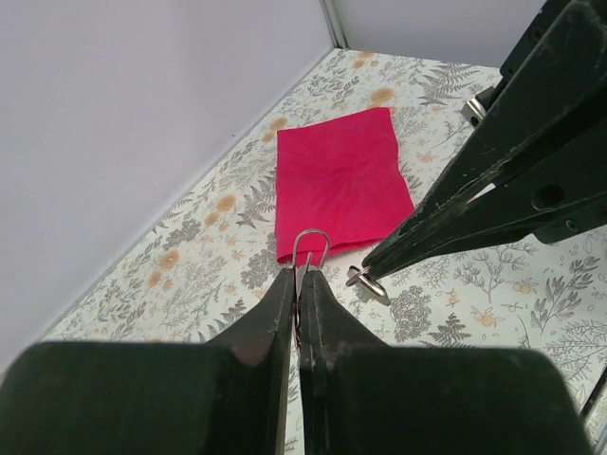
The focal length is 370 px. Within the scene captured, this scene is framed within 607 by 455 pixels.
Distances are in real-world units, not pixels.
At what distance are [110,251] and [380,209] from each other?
53.7cm

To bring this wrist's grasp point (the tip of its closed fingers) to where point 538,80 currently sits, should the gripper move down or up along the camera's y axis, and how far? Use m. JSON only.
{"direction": "up", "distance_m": 0.065}

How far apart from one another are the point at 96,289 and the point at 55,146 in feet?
0.89

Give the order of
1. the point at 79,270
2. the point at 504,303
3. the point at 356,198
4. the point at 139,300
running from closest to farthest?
the point at 504,303
the point at 356,198
the point at 139,300
the point at 79,270

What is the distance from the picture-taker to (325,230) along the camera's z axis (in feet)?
1.78

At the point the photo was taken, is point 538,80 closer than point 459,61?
Yes

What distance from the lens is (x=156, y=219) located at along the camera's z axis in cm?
75.0

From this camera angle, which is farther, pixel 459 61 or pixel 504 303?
pixel 459 61

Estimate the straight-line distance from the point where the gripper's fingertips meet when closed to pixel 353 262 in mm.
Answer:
379

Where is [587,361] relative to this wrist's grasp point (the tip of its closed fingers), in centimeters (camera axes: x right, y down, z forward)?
(28.1, 10.8, 20.9)

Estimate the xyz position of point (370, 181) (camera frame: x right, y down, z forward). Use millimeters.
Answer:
(99, -78, 566)

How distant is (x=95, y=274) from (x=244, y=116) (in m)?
0.45

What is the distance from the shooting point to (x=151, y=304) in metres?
0.62

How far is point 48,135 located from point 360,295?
1.793 feet

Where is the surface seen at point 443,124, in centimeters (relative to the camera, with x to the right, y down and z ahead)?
(22.7, -17.8, 60.6)

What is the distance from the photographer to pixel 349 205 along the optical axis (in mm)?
552

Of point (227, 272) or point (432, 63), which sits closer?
point (227, 272)

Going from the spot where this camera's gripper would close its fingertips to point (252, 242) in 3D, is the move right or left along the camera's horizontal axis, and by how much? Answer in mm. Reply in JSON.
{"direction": "left", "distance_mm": 85}

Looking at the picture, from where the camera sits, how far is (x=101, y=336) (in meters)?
0.62

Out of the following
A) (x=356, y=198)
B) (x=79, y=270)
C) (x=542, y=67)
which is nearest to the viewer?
(x=542, y=67)

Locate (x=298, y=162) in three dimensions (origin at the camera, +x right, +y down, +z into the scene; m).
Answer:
(-0.014, -0.125, 0.658)

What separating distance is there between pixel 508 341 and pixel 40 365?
447 mm

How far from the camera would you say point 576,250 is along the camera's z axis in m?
0.42

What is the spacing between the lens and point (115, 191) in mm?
691

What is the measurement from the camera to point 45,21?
52.4cm

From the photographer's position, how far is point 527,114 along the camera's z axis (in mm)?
116

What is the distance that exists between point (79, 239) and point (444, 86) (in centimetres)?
72.5
